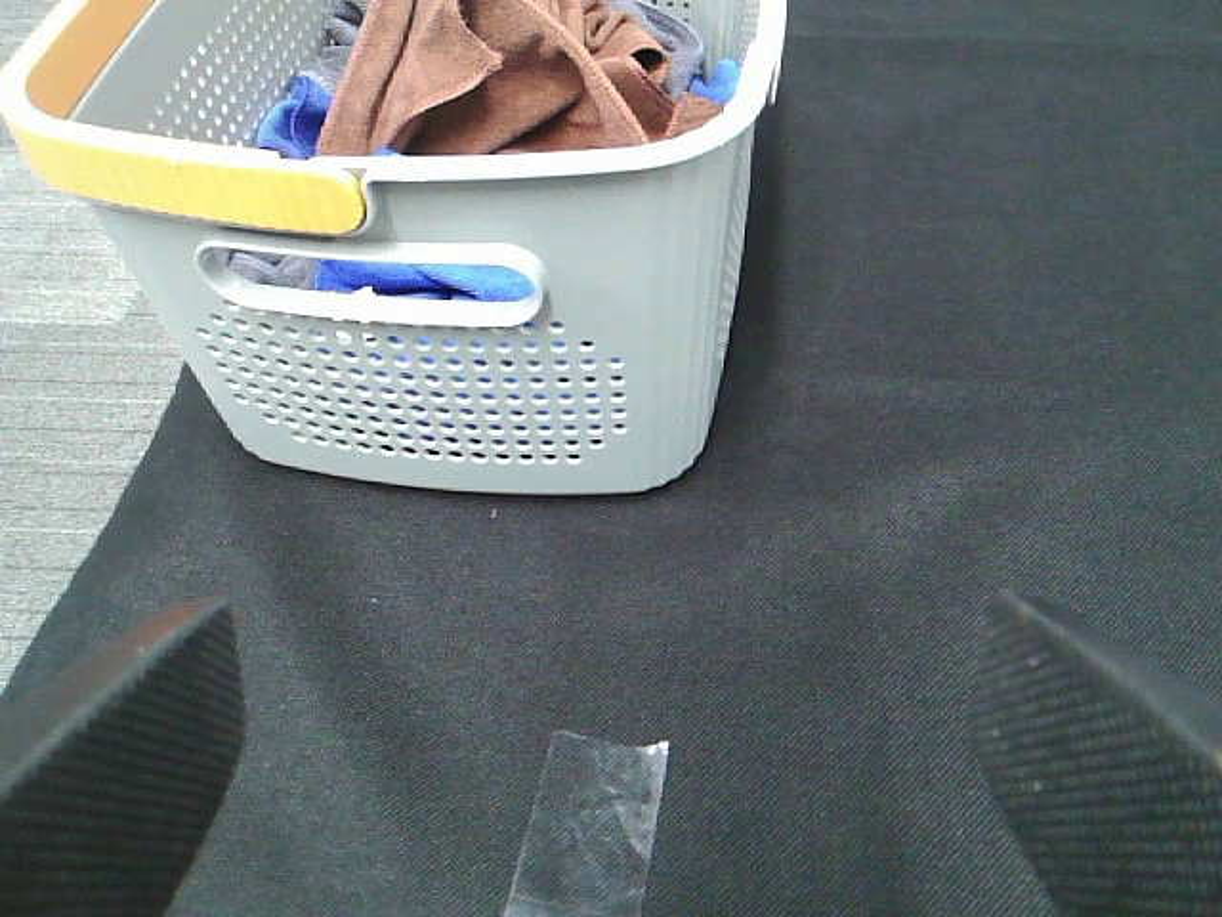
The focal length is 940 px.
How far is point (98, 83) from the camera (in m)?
0.355
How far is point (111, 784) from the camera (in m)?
0.091
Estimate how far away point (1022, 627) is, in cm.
11.0
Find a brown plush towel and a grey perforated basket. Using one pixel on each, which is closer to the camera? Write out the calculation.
Brown plush towel: pixel (499, 75), depth ~ 45.3 cm
Grey perforated basket: pixel (476, 362), depth ~ 35.4 cm
Depths: 35.4 < 45.3
Closer to the camera: grey perforated basket
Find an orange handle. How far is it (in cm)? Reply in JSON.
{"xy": [174, 163], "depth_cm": 29.2}
